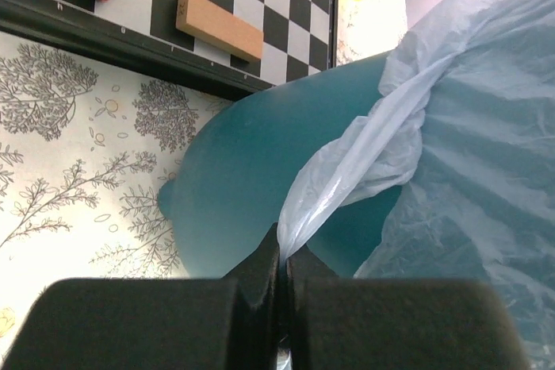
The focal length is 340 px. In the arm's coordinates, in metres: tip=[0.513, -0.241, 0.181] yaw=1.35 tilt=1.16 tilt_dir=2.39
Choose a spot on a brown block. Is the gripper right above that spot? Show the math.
Brown block: pixel (204, 21)
Going straight down, the gripper lands at: (119, 213)
Offset right in the image ≈ 0.034 m
Offset up in the image ≈ 0.143 m
Image right, in the arm's axes = (cos(yaw), sin(yaw)) = (cos(1.35), sin(1.35)) = (0.219, 0.976)
Image up, in the arm's axes = (-sin(yaw), cos(yaw)) = (-0.976, 0.219)
Move = offset right × image right + offset up × image up = 0.034 × (0.219, 0.976) + 0.143 × (-0.976, 0.219) = (-0.132, 0.065) m
Target = tip + move = (0.513, -0.241) + (-0.132, 0.065) = (0.381, -0.176) m
Length of the move = √((-0.132)² + 0.065²) = 0.147 m
Lined up (within 0.02 m)? 0.147 ≥ 0.02, so no
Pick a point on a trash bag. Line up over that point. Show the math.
Trash bag: pixel (503, 71)
Going straight down, the gripper lands at: (119, 213)
Offset right in the image ≈ 0.031 m
Offset up in the image ≈ 0.059 m
Image right, in the arm's axes = (cos(yaw), sin(yaw)) = (cos(1.35), sin(1.35)) = (0.219, 0.976)
Image up, in the arm's axes = (-sin(yaw), cos(yaw)) = (-0.976, 0.219)
Move = offset right × image right + offset up × image up = 0.031 × (0.219, 0.976) + 0.059 × (-0.976, 0.219) = (-0.051, 0.043) m
Target = tip + move = (0.513, -0.241) + (-0.051, 0.043) = (0.462, -0.198) m
Length of the move = √((-0.051)² + 0.043²) = 0.067 m
Lined up before moving (within 0.02 m)? 0.067 ≥ 0.02, so no
